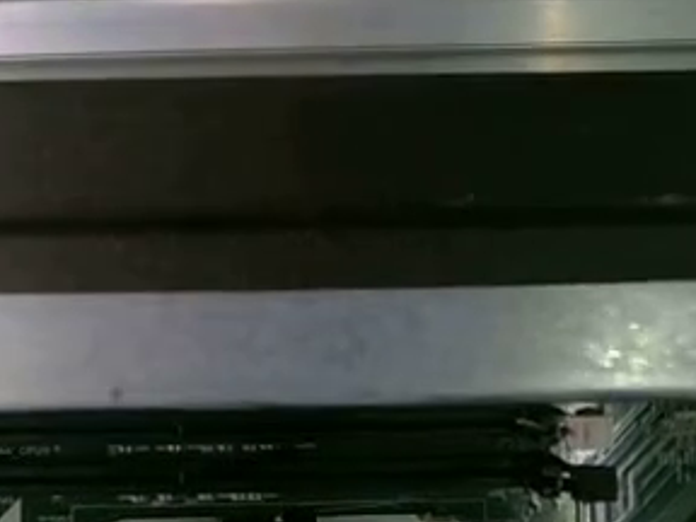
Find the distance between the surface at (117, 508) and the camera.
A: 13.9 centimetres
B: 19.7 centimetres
B
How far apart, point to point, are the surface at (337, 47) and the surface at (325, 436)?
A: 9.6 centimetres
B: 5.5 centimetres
A
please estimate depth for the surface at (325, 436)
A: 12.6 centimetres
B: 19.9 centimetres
B
